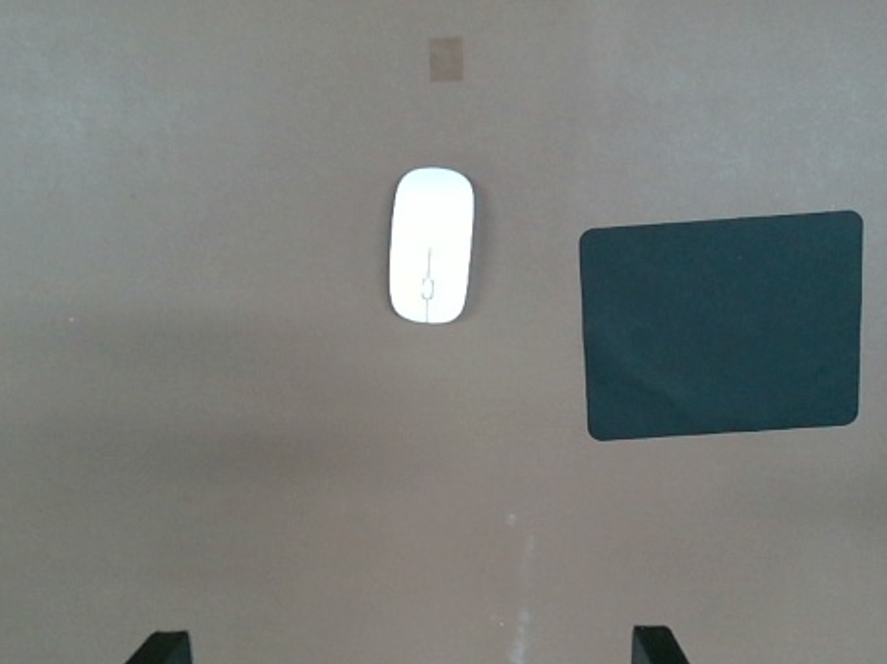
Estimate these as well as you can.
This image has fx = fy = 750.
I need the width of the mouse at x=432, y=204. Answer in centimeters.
6.0

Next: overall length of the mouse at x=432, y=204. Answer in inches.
4.4

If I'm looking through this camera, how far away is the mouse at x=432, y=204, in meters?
0.540

